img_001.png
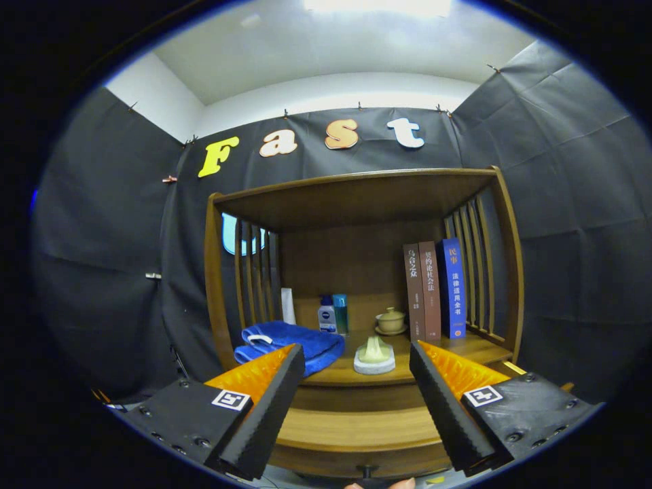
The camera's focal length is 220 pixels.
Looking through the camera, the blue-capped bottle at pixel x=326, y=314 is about 600 millimetres away.
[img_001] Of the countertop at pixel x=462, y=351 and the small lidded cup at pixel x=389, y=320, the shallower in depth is the countertop.
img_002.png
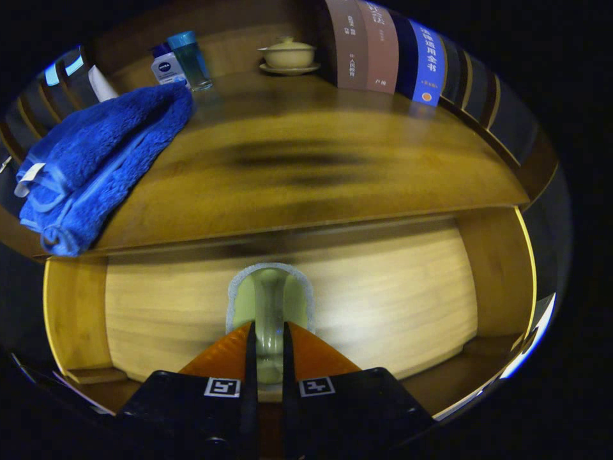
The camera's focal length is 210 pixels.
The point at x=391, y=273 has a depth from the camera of 201 millimetres.
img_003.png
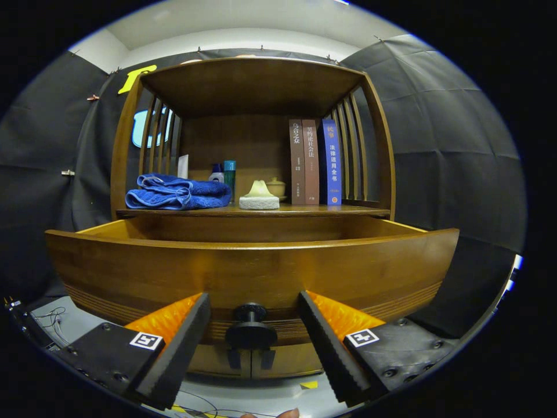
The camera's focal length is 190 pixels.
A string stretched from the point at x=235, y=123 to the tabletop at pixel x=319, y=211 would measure 503 millimetres.
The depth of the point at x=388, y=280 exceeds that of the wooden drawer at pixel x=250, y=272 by 23 millimetres.
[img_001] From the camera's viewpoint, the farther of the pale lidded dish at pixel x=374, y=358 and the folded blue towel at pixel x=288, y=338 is the folded blue towel.
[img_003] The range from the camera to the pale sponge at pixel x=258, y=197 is 328 millimetres.
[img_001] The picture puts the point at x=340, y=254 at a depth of 664 millimetres.
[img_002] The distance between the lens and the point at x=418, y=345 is 170 millimetres.
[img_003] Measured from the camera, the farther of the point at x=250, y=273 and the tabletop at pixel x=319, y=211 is the tabletop at pixel x=319, y=211.
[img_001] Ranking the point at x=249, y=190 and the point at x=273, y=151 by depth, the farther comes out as the point at x=273, y=151.
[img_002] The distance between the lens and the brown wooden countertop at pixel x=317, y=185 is 108 millimetres.
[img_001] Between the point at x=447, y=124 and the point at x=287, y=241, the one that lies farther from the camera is the point at x=447, y=124.
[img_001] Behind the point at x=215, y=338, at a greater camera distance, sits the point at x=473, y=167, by 614 millimetres.
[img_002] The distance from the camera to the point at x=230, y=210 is 100 millimetres.
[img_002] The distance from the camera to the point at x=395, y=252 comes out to 211 millimetres.
